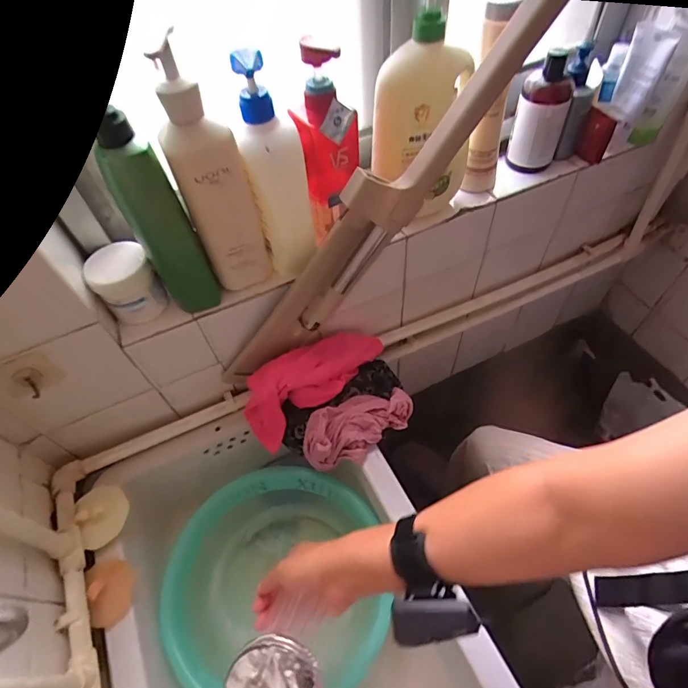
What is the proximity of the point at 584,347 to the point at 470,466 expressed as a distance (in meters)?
0.510

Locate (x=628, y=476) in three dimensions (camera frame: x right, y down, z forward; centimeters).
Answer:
(18.0, 8.4, 27.7)

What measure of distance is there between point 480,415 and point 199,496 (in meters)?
0.741

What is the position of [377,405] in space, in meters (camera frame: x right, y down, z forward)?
(0.049, 0.089, 0.635)

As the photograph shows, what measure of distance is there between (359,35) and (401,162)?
15.1 centimetres

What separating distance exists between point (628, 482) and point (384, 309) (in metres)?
0.475

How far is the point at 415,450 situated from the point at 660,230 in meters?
0.706

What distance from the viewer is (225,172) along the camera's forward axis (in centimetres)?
44.2

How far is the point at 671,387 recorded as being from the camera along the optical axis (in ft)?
3.232

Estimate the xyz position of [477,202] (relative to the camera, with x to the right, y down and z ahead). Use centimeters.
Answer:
(19.2, -20.4, 63.0)

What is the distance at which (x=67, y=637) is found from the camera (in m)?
0.490

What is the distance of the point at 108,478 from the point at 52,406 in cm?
14.8

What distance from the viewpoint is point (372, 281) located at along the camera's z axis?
2.145 feet

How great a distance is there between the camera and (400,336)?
2.557ft

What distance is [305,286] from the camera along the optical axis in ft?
1.863

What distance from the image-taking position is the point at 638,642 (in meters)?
0.429

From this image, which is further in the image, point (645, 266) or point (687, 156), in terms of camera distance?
point (645, 266)

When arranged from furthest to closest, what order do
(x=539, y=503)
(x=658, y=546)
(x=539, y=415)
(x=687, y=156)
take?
(x=539, y=415) → (x=687, y=156) → (x=539, y=503) → (x=658, y=546)

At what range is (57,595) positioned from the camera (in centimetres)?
51.5

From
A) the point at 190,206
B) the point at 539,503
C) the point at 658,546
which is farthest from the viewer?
the point at 190,206

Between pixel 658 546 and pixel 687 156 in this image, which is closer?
pixel 658 546

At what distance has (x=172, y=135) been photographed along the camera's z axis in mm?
406

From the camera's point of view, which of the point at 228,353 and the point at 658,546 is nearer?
the point at 658,546
